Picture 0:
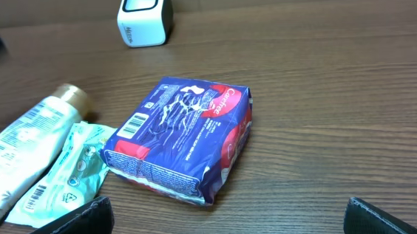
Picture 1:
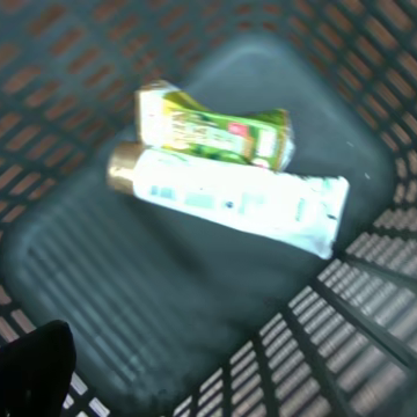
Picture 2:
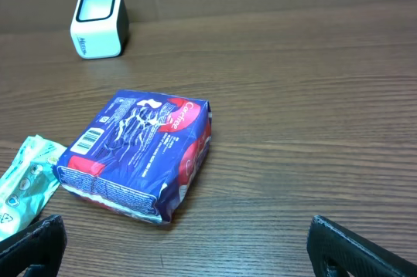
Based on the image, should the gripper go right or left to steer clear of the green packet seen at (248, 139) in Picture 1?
Right.
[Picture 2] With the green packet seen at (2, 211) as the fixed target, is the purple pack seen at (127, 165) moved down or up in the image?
Down.
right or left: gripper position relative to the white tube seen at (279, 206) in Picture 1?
Left.
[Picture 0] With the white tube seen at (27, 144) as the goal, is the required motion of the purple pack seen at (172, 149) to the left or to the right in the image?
Left.
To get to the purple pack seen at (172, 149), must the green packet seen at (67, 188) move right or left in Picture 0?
Right.
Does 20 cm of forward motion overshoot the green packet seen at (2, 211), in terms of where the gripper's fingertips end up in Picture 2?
Yes.
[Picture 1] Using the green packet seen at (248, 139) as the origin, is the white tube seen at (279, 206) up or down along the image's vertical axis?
Down.
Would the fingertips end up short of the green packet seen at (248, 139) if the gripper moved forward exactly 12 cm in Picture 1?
Yes.
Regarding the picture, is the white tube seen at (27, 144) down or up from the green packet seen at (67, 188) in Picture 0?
Up.
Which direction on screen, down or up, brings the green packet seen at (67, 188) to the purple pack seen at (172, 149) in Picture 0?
Up.
